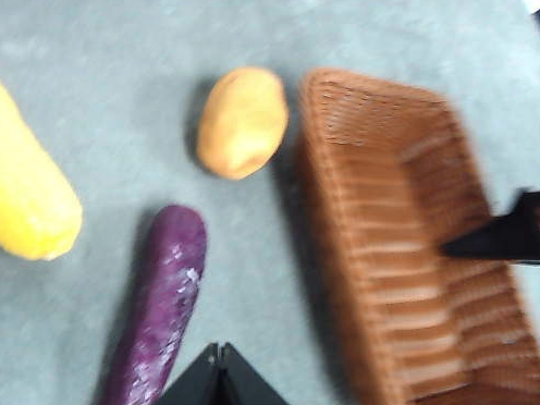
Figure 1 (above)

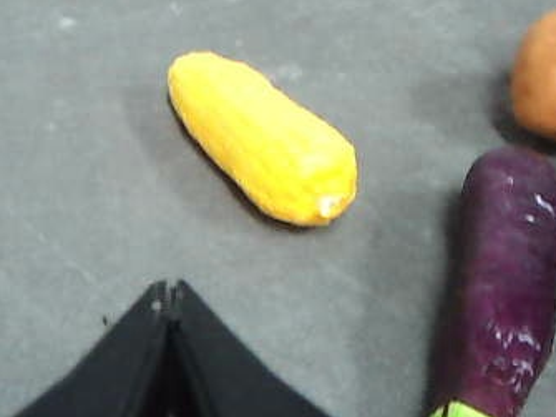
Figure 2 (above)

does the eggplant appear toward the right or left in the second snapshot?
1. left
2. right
2
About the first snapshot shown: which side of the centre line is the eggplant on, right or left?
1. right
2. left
2
